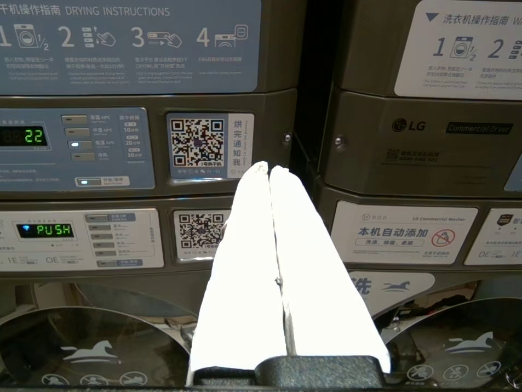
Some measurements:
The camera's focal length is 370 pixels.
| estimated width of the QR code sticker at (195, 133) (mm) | 60 |
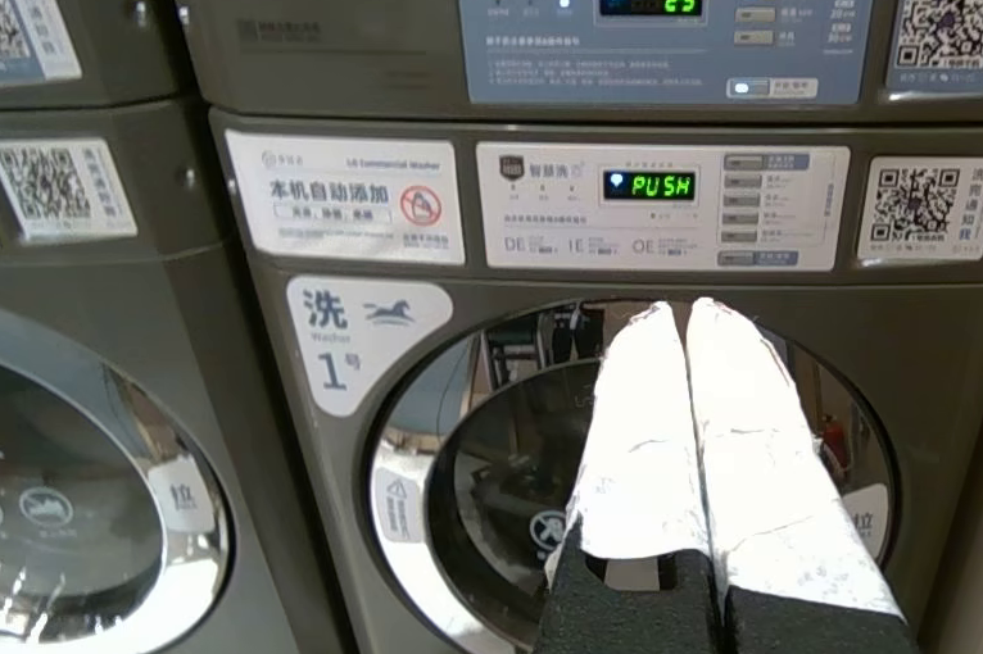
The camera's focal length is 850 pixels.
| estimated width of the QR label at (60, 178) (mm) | 96 |
